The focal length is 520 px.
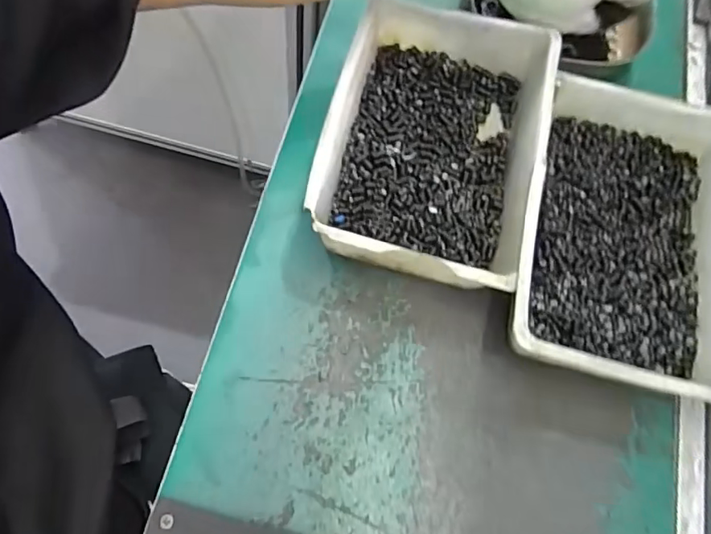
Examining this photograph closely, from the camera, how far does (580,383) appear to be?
1.112ft

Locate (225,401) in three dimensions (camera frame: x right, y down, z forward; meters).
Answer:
(-0.081, 0.084, 0.319)

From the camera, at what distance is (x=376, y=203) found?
35.7 cm

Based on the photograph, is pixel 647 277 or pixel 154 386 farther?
pixel 154 386

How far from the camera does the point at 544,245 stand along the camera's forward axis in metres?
0.350

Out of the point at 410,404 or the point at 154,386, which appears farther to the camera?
the point at 154,386

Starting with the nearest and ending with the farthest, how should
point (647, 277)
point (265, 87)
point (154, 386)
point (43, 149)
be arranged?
point (647, 277) → point (154, 386) → point (265, 87) → point (43, 149)

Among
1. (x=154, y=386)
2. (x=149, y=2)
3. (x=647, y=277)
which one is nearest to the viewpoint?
(x=149, y=2)

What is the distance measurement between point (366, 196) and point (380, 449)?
0.540ft

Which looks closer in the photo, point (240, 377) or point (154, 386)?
point (240, 377)

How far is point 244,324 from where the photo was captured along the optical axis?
0.339 m

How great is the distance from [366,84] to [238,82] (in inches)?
19.63

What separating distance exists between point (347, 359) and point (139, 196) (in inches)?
37.06

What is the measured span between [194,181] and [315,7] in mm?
761

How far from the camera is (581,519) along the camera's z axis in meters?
0.309

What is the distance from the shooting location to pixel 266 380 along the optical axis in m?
0.326

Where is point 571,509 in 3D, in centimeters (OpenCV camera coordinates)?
(12.7, 14.4, 31.1)

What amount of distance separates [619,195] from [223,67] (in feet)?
2.036

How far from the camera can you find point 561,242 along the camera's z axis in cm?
35.1

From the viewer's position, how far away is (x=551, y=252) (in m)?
0.348

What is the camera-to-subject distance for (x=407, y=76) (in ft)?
1.303

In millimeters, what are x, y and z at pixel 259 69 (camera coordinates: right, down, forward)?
(-144, -293, 784)

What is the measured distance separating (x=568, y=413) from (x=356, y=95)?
0.840ft
